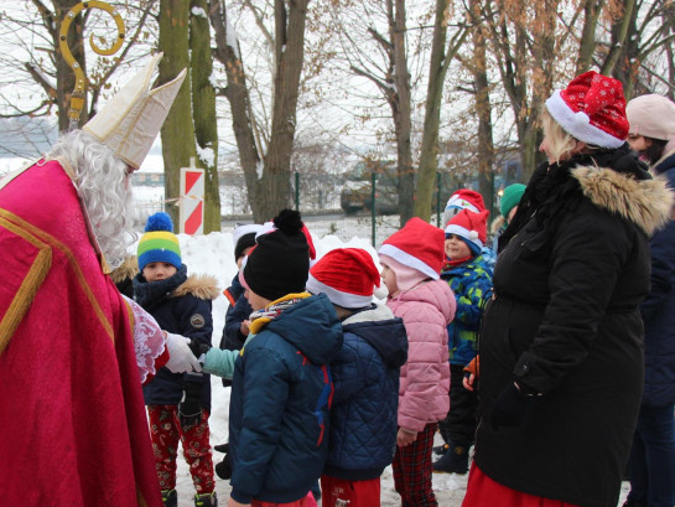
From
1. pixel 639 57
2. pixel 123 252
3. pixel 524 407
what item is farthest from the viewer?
pixel 639 57

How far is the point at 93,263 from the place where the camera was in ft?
11.8

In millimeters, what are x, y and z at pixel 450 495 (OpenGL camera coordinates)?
(690, -1486, -5381)

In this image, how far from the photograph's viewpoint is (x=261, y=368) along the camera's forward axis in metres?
3.08

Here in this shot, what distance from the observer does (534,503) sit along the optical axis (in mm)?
3194

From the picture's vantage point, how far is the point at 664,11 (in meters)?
15.4

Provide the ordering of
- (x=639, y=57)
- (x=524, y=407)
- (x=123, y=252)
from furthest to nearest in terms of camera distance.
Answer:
1. (x=639, y=57)
2. (x=123, y=252)
3. (x=524, y=407)

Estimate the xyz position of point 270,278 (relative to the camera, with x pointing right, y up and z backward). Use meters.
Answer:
(-0.26, -0.10, -3.34)

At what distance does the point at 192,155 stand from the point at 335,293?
8376 millimetres

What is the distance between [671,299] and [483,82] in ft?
53.1

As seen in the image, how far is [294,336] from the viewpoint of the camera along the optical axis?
3.11 meters

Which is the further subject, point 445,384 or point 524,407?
point 445,384

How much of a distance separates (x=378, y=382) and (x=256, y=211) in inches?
471

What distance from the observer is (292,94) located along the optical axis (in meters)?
14.8

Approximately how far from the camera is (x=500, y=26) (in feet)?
45.9

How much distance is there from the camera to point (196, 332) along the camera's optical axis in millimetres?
4692

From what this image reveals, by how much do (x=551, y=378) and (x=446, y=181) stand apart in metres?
20.3

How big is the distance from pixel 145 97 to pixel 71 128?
0.41 metres

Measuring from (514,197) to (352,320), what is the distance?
4.28 metres

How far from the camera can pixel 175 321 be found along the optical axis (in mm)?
4772

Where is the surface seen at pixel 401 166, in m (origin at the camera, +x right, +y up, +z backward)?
(1.63, 2.21, -22.85)

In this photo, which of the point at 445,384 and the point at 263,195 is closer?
the point at 445,384

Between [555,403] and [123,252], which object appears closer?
[555,403]
